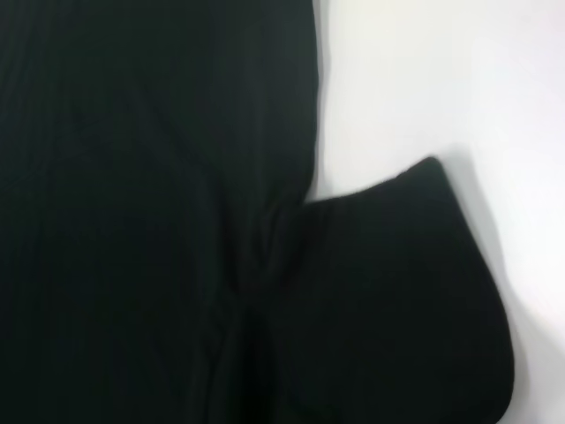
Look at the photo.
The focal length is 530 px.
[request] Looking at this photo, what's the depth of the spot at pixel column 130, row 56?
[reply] 412 mm.
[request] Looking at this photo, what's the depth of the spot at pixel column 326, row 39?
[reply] 304 mm.
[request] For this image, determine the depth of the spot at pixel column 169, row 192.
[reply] 333 mm.
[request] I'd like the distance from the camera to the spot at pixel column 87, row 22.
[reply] 460 mm.
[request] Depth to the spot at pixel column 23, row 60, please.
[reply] 507 mm.
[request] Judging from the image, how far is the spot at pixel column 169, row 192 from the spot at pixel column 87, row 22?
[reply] 218 mm.
